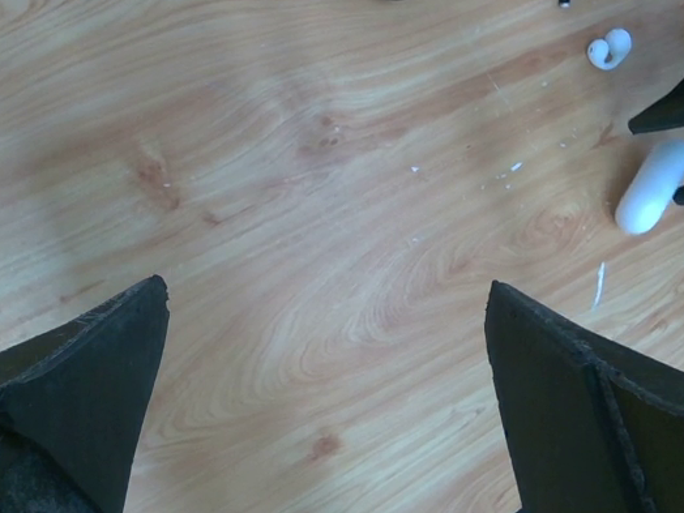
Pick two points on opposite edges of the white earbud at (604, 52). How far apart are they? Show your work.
Actual span ≈ 2.8 cm
Edge pixels: (593, 64), (626, 31)
Apparent span = √((626 − 593)² + (64 − 31)²) = 47 px
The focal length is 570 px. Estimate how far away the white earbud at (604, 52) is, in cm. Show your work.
Depth = focal length × actual span ÷ apparent span = 570 × 2.8 ÷ 47 = 34.0 cm
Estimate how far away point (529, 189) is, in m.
0.35
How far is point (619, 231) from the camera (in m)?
0.38
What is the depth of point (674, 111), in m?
0.32
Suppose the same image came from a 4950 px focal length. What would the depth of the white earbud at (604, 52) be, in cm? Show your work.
Depth = focal length × actual span ÷ apparent span = 4950 × 2.8 ÷ 47 = 294.9 cm
